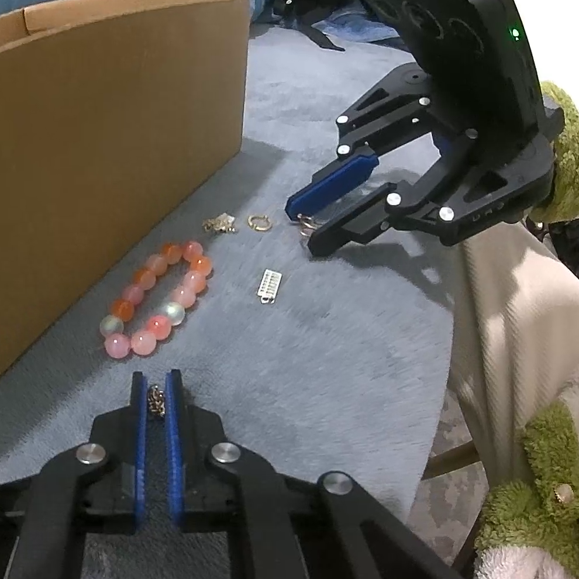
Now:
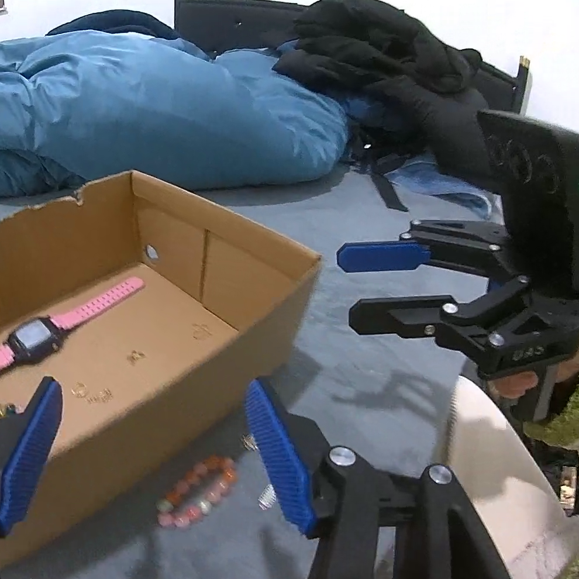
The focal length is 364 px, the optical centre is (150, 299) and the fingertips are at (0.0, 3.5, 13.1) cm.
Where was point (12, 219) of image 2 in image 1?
out of view
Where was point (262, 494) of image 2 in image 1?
[258, 283]
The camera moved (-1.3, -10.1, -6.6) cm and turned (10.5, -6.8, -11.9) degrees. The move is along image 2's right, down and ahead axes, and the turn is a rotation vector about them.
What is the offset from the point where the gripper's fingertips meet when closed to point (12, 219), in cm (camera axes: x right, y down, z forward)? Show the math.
Same point in image 1: out of view, so can't triangulate
Estimated depth ≈ 30.0 cm
Right of the camera ≈ -12.2 cm
Down from the camera ≈ -7.1 cm
Offset = (right, down, depth) - fingertips = (-12.2, -7.1, 30.0) - (0.0, 3.5, 13.1) = (-12.2, -10.6, 16.9) cm
Is that point where the fingertips would close? no
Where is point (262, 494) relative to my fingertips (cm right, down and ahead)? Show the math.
Same point in image 1: (258, 283)
Lens distortion: too large to triangulate
Estimated depth ≈ 21.7 cm
Right of the camera ≈ 7.8 cm
Down from the camera ≈ 13.5 cm
Offset = (right, down, depth) - fingertips = (7.8, 13.5, 21.7) - (0.0, 3.5, 13.1) = (7.8, 10.0, 8.6) cm
Is that point where the fingertips would close? no
